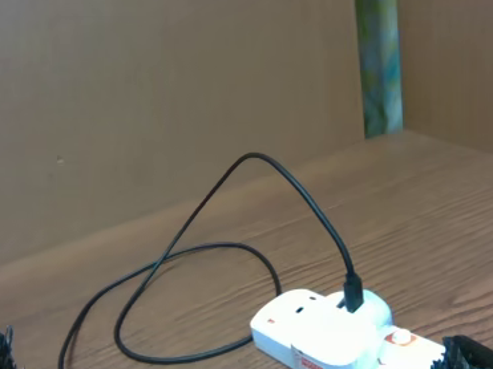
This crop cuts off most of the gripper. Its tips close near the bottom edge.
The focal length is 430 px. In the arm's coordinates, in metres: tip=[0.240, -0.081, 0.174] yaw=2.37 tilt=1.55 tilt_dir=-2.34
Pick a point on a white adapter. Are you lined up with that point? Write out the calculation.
White adapter: pixel (358, 355)
Going straight down, the gripper lands: below the image
Offset right in the image ~ 0.048 m
Offset up in the image ~ 0.129 m
Image right, in the arm's axes = (cos(yaw), sin(yaw)) = (cos(2.37), sin(2.37)) = (-0.717, 0.697)
Image up, in the arm's axes = (-sin(yaw), cos(yaw)) = (-0.697, -0.717)
Move = offset right * image right + offset up * image up = 0.048 * (-0.717, 0.697) + 0.129 * (-0.697, -0.717) = (-0.124, -0.059) m
Target = tip + move = (0.240, -0.081) + (-0.124, -0.059) = (0.116, -0.140) m
Length of the move = sqrt((-0.124)**2 + (-0.059)**2) = 0.137 m
Lined up (within 0.02 m)? 0.137 >= 0.02, so no
